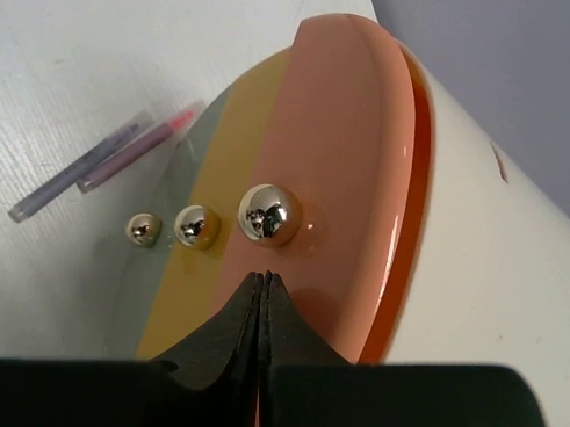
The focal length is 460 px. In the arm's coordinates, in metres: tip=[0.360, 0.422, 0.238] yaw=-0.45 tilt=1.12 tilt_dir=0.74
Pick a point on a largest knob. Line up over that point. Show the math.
Largest knob: pixel (268, 211)
Going straight down, the gripper lands at: (89, 279)
Offset right in the image: about 0.004 m
Offset up in the image: about 0.024 m
Image right, in the arm's axes = (cos(yaw), sin(yaw)) = (cos(-0.45), sin(-0.45)) = (0.900, -0.435)
Image up, in the arm's axes = (-sin(yaw), cos(yaw)) = (0.435, 0.900)
Move = offset right * image right + offset up * image up = 0.004 * (0.900, -0.435) + 0.024 * (0.435, 0.900) = (0.014, 0.020) m
New position = tip + move = (0.360, 0.422) + (0.014, 0.020) = (0.374, 0.442) m
Distance to move = sqrt(0.014^2 + 0.020^2) = 0.024 m
Already lined up (within 0.02 m)? 0.024 >= 0.02, so no
